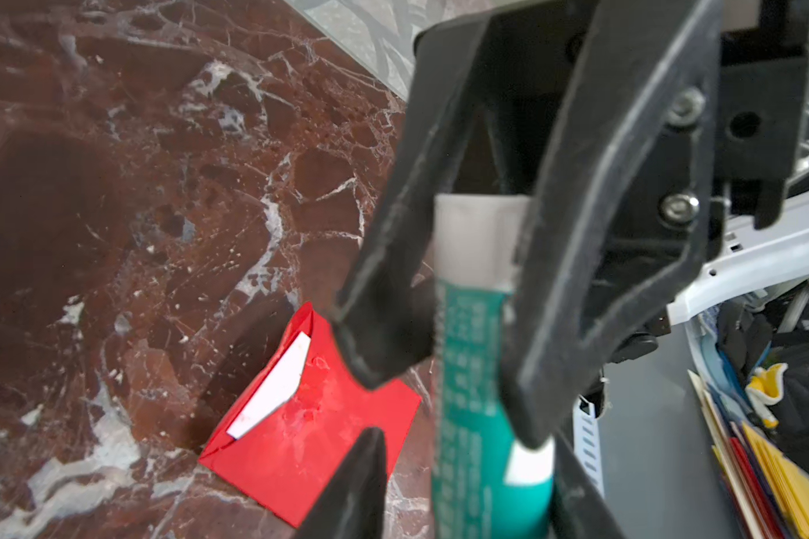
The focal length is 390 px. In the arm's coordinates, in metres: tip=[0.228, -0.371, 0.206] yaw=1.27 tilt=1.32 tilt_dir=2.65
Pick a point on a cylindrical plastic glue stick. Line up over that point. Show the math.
Cylindrical plastic glue stick: at (509, 521)
Going straight down, the gripper lands at: (459, 446)
Gap right in the picture: about -0.007 m (as if seen from straight overhead; perspective puts the point's pixel right of the landing spot)
Gap up in the picture: about -0.018 m
Picture right, in the arm's axes = (cos(yaw), sin(yaw)) = (cos(1.27), sin(1.27)) = (0.296, 0.955)
Picture up, in the arm's axes = (-sin(yaw), cos(yaw)) = (-0.955, 0.296)
Move = gap right * picture right + gap up * picture up = -0.007 * (0.296, 0.955) + (-0.018) * (-0.955, 0.296) = (0.015, -0.012) m
Goal = tip + move = (0.228, -0.371) + (0.015, -0.012) = (0.243, -0.383) m
Distance to move = sqrt(0.015^2 + (-0.012)^2) = 0.019 m
Lined up already (within 0.02 m)? 0.019 < 0.02, so yes
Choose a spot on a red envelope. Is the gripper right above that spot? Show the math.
Red envelope: at (281, 463)
Going straight down, the gripper lands at: (459, 446)
Gap right in the picture: about 0.006 m (as if seen from straight overhead; perspective puts the point's pixel left of the landing spot)
Gap up in the picture: about 0.041 m (as if seen from straight overhead; perspective puts the point's pixel below the landing spot)
Picture right, in the arm's axes = (cos(yaw), sin(yaw)) = (cos(1.27), sin(1.27)) = (0.296, 0.955)
Picture up, in the arm's axes = (-sin(yaw), cos(yaw)) = (-0.955, 0.296)
Move = gap right * picture right + gap up * picture up = 0.006 * (0.296, 0.955) + 0.041 * (-0.955, 0.296) = (-0.037, 0.018) m
Goal = tip + move = (0.228, -0.371) + (-0.037, 0.018) = (0.191, -0.353) m
Distance to move = sqrt((-0.037)^2 + 0.018^2) = 0.041 m
Lined up (within 0.02 m)? 0.041 >= 0.02, so no
